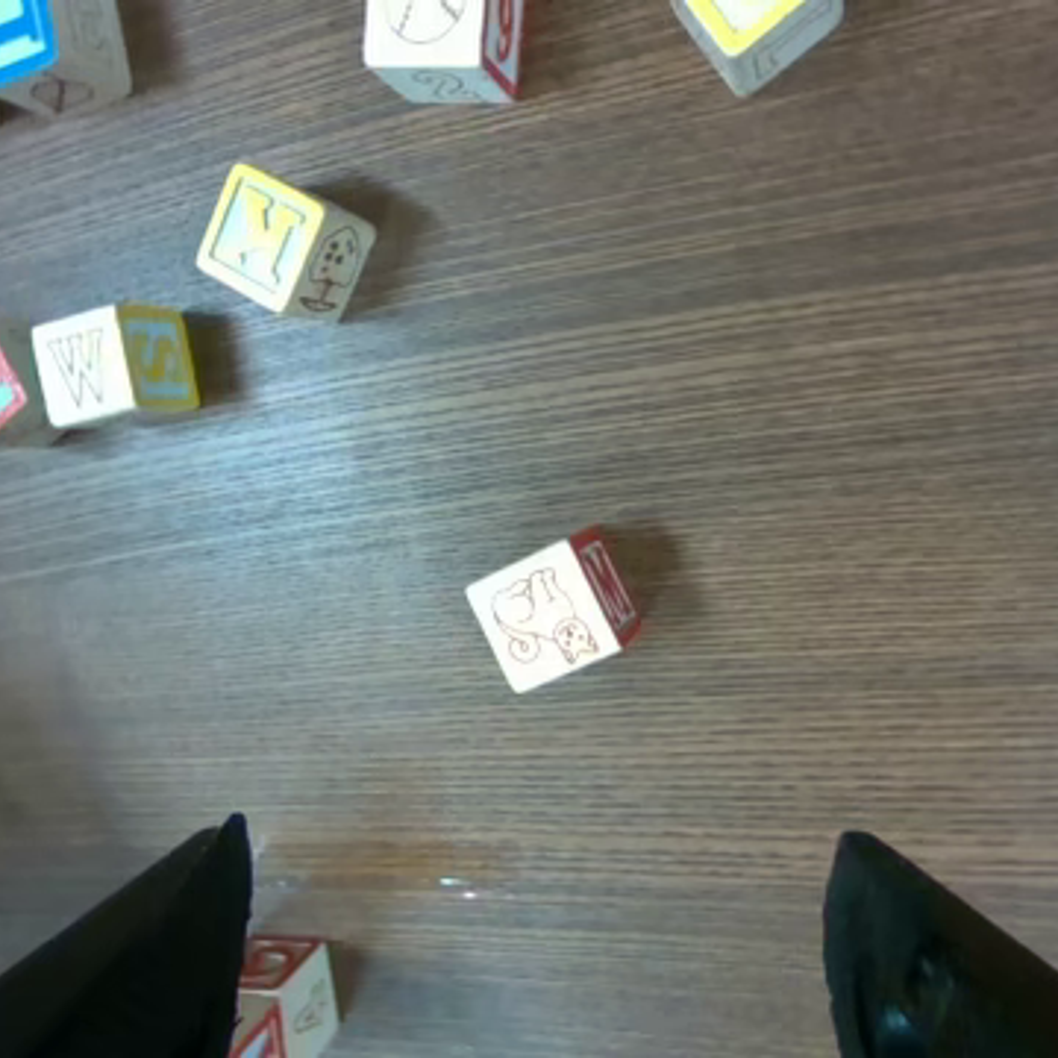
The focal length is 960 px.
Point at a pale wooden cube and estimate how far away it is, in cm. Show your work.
Position in the image: (439, 42)
Edge pixels: (365, 51), (518, 51)
Size in pixels = 518 − 365 = 153 px
True size ≈ 3.8 cm
Distance from the camera = focal length × true size / size in pixels = 960 × 3.8 / 153 = 23.8 cm
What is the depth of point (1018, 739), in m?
0.234
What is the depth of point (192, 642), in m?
0.302
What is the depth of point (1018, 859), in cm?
23.7
